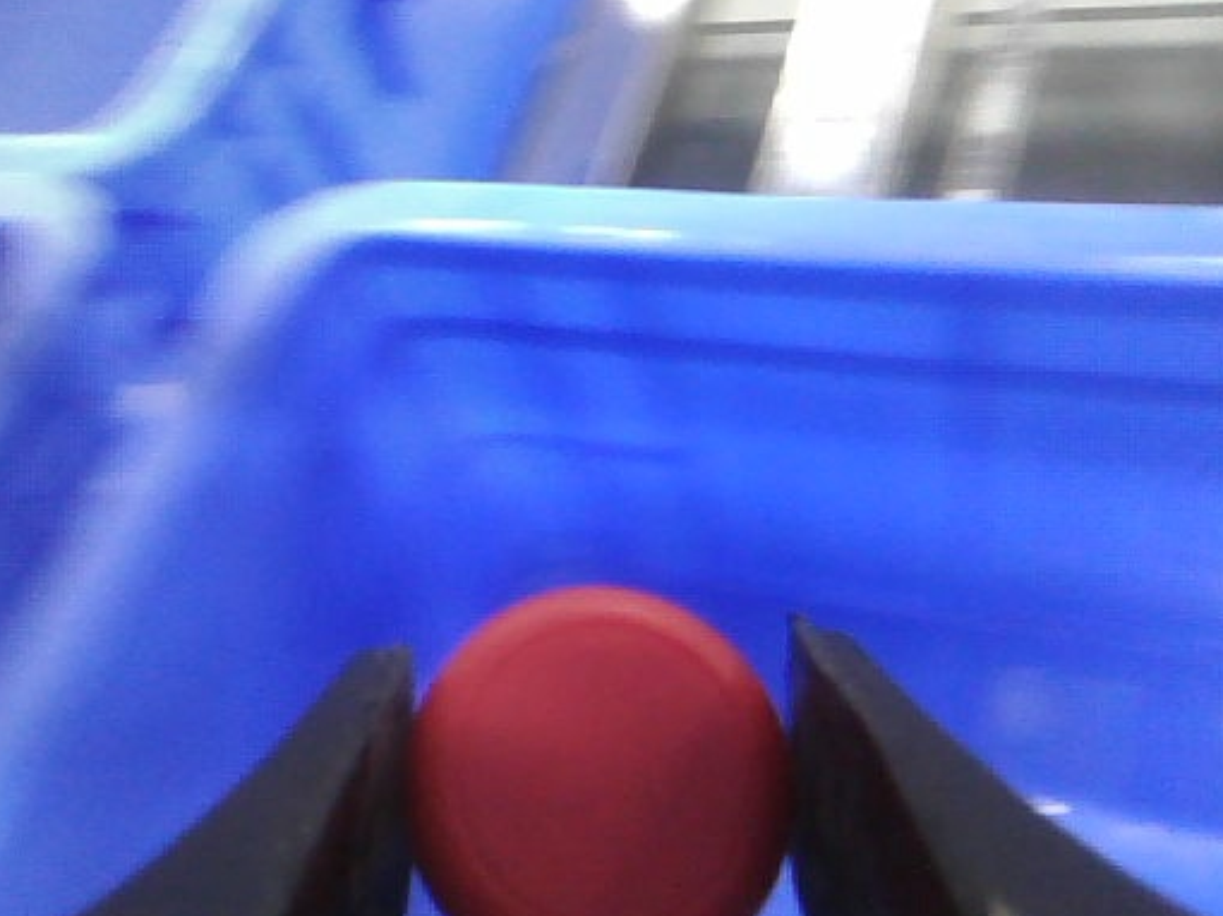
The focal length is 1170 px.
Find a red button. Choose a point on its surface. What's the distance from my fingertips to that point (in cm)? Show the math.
Where the fingertips would meet: pixel (601, 728), depth ≈ 11.7 cm
Red button: pixel (603, 787), depth ≈ 10.1 cm
Forward = object depth - fingertip depth = 10.1 - 11.7 = -1.6 cm
Right of the fingertips ≈ 0.0 cm
Down from the fingertips ≈ 0.1 cm
Distance = √(forward² + right² + down²) = √((-1.6)² + 0.0² + 0.1²) = 1.6 cm
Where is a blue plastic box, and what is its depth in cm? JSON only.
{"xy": [1029, 444], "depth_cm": 24.3}
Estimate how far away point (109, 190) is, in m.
0.297
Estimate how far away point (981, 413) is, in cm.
23.9
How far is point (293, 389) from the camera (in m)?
0.253
